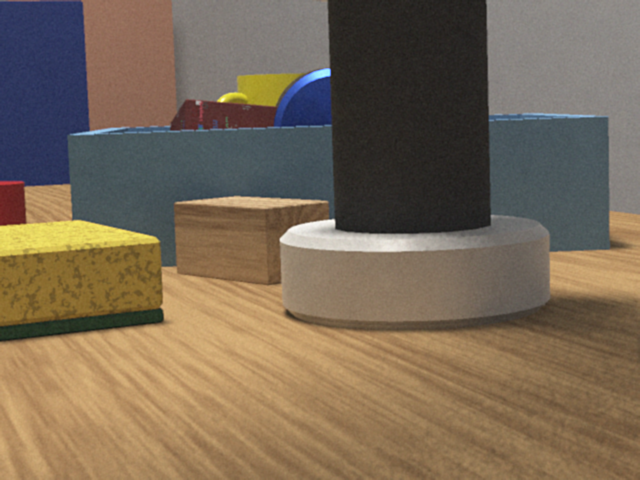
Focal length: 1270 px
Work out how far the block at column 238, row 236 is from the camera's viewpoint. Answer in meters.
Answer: The depth is 0.636 meters.
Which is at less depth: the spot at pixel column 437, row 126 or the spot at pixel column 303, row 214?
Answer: The spot at pixel column 437, row 126 is the nearer one.
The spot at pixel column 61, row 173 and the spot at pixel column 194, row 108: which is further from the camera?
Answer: I think the spot at pixel column 61, row 173.
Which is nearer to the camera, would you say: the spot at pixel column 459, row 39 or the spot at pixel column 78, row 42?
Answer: The spot at pixel column 459, row 39 is closer to the camera.
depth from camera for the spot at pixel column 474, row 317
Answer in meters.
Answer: Depth: 0.490 meters.
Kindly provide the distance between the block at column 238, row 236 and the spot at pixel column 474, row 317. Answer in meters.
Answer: My estimate is 0.180 meters.
